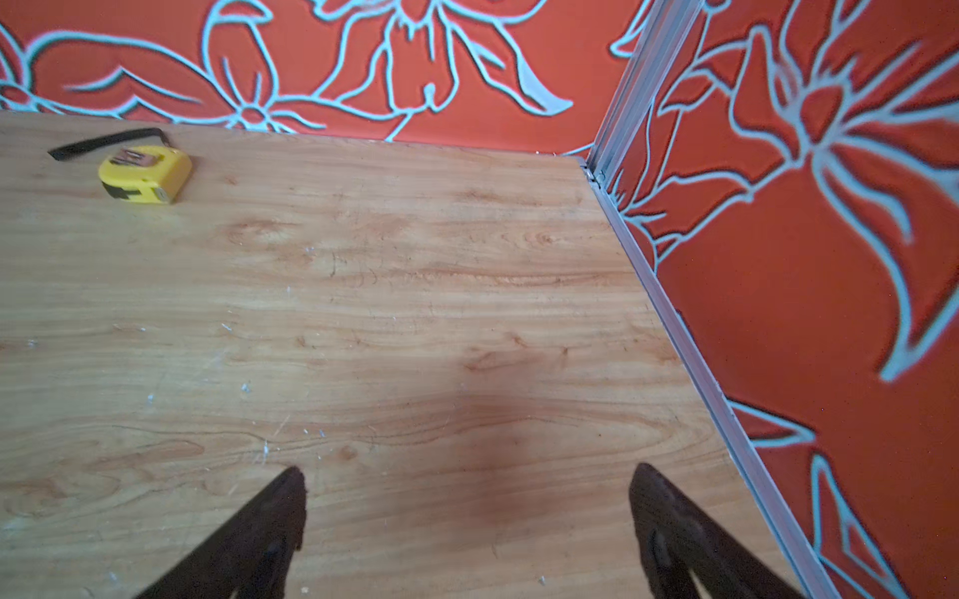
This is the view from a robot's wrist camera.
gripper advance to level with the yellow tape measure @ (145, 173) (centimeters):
23.3
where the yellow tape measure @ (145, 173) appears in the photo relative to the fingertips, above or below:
above
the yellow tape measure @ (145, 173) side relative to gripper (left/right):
left
